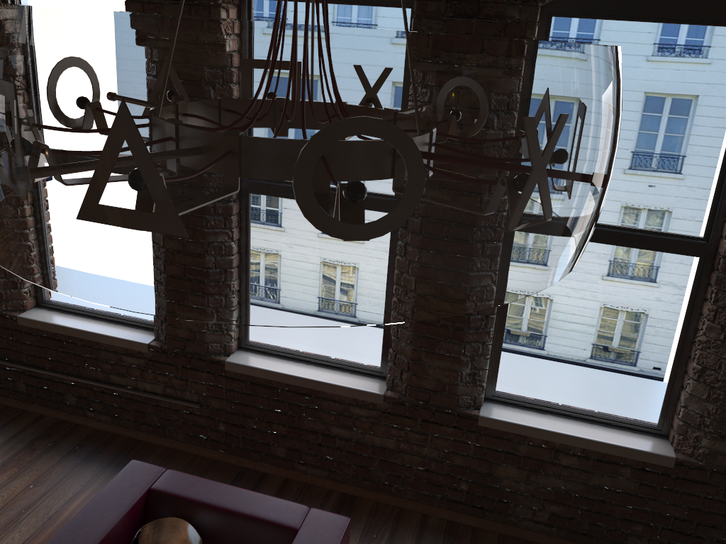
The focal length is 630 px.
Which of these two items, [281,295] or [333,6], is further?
[333,6]

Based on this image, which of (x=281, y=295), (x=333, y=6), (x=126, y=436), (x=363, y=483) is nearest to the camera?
(x=281, y=295)

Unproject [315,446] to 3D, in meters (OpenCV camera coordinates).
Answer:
(-0.28, 1.18, 3.64)

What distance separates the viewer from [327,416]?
3555 mm

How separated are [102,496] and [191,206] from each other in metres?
2.66

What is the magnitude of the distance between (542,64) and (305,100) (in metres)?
0.21

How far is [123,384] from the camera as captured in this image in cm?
392

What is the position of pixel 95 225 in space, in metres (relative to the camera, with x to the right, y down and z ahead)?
(-0.21, -0.01, 0.50)

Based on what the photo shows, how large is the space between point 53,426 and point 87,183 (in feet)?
13.7

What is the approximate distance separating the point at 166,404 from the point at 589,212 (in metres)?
3.68

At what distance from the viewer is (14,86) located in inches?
19.4

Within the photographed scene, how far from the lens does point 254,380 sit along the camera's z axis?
363cm

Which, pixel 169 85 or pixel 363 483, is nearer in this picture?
pixel 169 85

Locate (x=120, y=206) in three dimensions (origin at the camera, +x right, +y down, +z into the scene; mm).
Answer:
(-186, -28, 483)

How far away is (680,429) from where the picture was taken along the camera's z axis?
10.1 feet

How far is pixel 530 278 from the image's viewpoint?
60cm

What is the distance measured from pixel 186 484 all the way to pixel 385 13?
7.73ft

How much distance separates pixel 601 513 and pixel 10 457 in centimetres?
338

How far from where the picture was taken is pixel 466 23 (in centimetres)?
270

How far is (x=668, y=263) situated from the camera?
117 inches

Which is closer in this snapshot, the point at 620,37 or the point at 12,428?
the point at 620,37

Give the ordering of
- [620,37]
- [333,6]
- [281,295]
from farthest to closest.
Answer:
[333,6] → [620,37] → [281,295]

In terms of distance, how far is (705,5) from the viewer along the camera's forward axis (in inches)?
103
